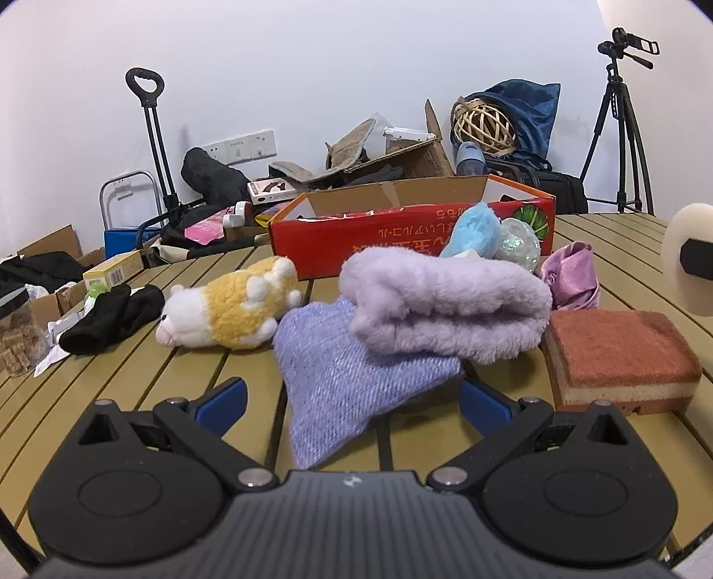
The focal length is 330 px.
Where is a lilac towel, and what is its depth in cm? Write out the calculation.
Pixel: (484, 310)
Edges: (438, 353), (448, 258)
Size in the image = √((448 - 438)² + (353 - 258)²) = 96 px
True size ≈ 4.2 cm
Depth = focal length × true size / size in the image = 330 × 4.2 / 96 = 14.4 cm
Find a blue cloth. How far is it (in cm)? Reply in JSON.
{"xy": [528, 105], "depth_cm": 77.6}
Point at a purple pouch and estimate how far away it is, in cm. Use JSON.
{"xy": [568, 270], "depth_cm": 19.2}
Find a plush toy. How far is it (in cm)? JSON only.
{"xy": [236, 312], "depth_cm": 23.4}
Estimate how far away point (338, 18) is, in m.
0.815
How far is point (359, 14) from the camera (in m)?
0.808
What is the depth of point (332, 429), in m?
0.145
